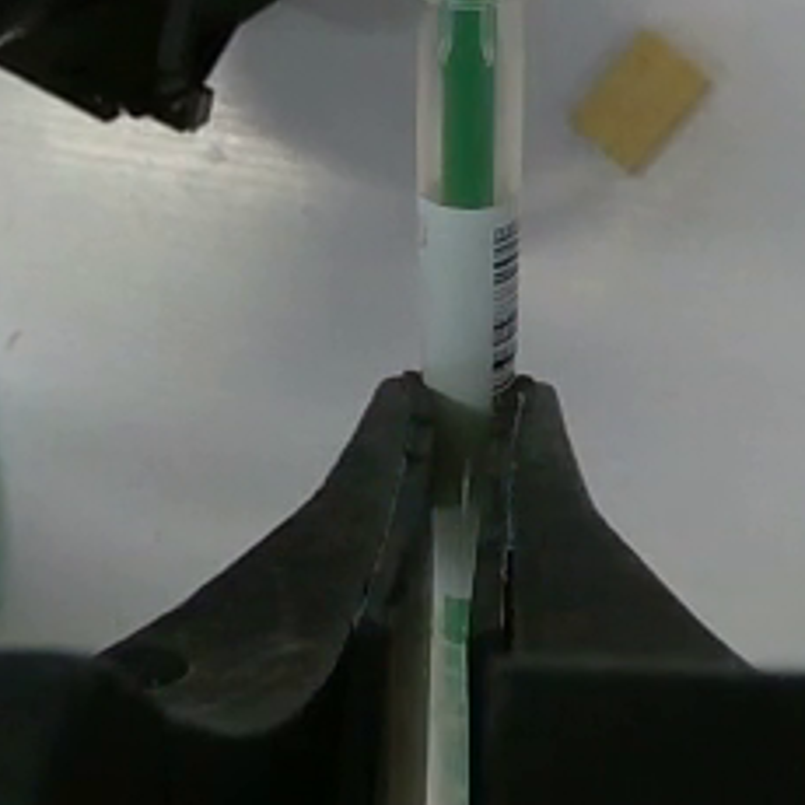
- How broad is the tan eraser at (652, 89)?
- ~3 centimeters
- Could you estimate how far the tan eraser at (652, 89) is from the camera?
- ~36 centimeters
